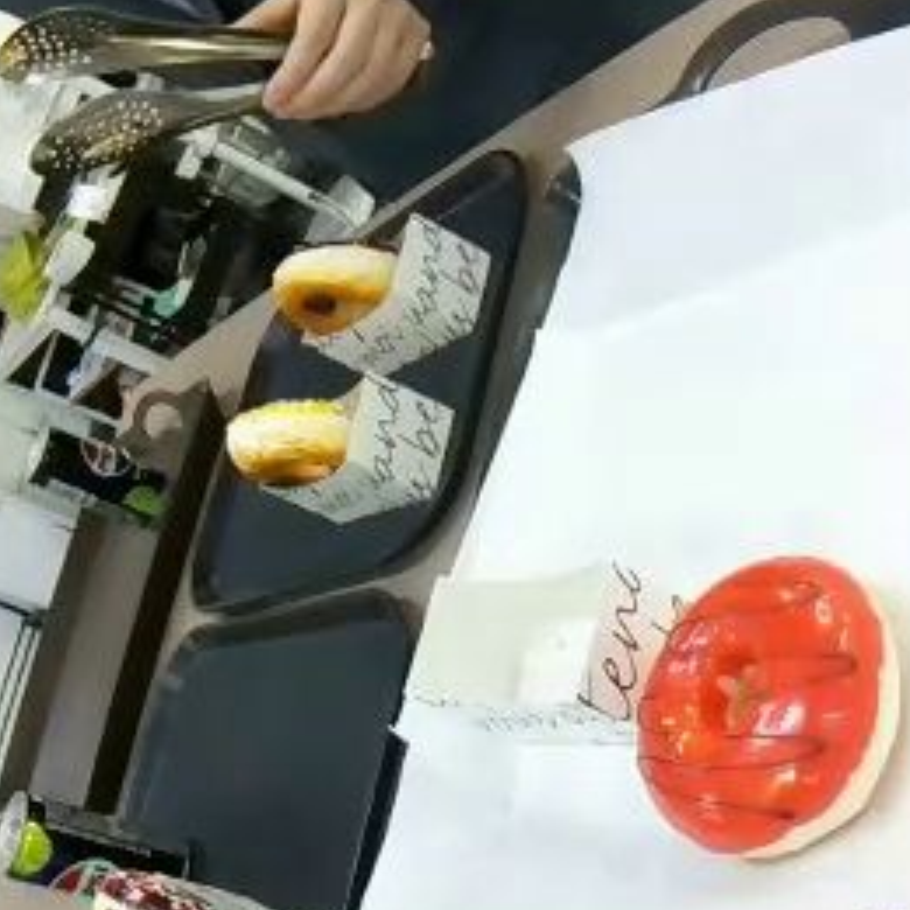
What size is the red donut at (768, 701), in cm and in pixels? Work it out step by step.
True size ≈ 9.0 cm
Edges: (766, 561), (766, 855)
Apparent size = 855 - 561 = 294 px
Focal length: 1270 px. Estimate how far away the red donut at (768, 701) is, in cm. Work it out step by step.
Depth = focal length · true size / apparent size = 1270 · 9.0 / 294 = 38.9 cm
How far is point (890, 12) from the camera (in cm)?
45.4
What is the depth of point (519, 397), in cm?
57.9
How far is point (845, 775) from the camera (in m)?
0.34
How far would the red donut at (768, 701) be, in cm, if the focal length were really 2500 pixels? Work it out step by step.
Depth = focal length · true size / apparent size = 2500 · 9.0 / 294 = 76.5 cm
